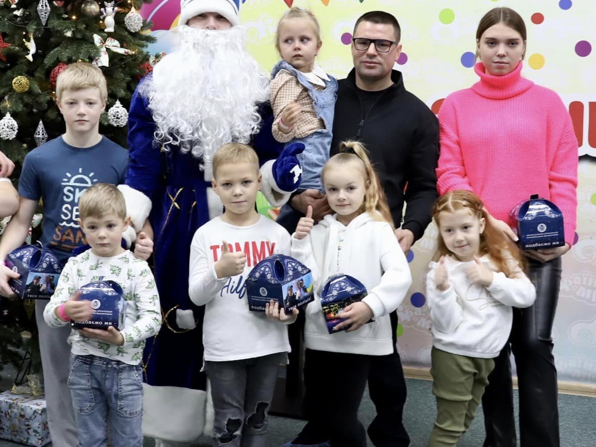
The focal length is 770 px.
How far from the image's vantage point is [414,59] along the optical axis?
4301 mm

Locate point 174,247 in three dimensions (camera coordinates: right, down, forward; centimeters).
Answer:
(-47, 9, 291)

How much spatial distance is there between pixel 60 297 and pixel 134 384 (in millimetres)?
403

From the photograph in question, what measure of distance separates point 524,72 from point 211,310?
245 centimetres

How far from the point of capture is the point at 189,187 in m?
2.91

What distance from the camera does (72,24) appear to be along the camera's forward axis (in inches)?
137

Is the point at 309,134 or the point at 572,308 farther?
the point at 572,308

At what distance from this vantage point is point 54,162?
2882 mm

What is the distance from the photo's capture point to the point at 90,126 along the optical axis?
2.89 meters

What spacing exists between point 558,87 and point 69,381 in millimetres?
2935

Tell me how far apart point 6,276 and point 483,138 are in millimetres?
1837

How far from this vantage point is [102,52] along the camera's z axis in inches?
138

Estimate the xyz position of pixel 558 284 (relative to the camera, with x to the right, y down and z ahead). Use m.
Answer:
(0.95, 0.22, 2.92)

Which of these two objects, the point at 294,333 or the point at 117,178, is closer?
the point at 117,178

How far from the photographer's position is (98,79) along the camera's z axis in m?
2.84

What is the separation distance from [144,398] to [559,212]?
1.69 m

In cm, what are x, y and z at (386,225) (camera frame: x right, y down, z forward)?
(31, 1, 274)

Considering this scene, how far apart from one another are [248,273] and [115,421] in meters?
0.72

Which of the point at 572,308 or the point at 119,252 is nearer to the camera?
the point at 119,252

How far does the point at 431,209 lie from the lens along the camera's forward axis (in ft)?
9.69

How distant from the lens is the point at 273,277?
250 cm
